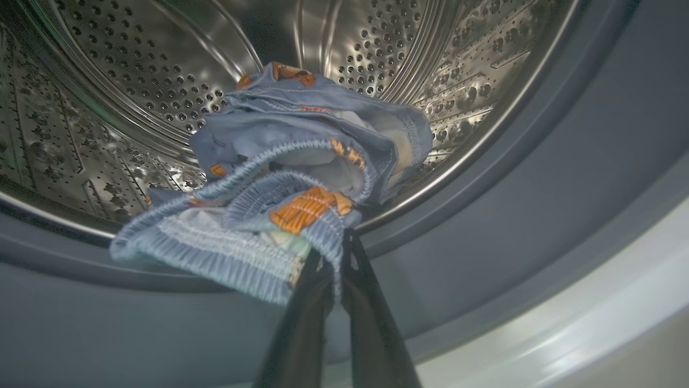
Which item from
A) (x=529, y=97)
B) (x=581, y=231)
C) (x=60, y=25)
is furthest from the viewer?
(x=60, y=25)

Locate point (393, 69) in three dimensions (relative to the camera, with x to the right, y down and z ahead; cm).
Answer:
(7.5, -20.1, 38.8)

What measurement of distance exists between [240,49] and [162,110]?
13.4 cm

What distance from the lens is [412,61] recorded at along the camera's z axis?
38.2 cm

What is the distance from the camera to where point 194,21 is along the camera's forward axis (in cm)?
31.0

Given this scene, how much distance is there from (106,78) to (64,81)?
0.050m

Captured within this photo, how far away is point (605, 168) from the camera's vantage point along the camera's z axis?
0.103 m

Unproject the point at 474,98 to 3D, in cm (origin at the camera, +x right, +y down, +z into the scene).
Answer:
(15.4, -12.5, 30.7)

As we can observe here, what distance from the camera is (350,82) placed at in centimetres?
38.8

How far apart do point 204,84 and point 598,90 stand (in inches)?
15.80

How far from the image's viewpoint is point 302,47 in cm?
34.3

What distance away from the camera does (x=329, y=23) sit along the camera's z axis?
33.6cm

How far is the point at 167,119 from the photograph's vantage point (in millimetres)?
357

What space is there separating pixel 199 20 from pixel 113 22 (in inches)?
3.83

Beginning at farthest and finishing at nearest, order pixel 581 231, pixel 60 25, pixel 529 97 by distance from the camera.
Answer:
1. pixel 60 25
2. pixel 529 97
3. pixel 581 231

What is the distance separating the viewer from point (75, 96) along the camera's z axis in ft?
0.908

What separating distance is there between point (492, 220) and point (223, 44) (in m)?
0.367

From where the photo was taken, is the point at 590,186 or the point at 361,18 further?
the point at 361,18

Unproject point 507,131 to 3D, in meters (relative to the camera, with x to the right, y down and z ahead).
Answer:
(0.093, -0.042, 0.147)

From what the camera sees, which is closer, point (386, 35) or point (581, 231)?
point (581, 231)

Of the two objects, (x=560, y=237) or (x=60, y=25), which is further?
(x=60, y=25)

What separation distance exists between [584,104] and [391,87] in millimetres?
316

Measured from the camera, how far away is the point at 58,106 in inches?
9.99
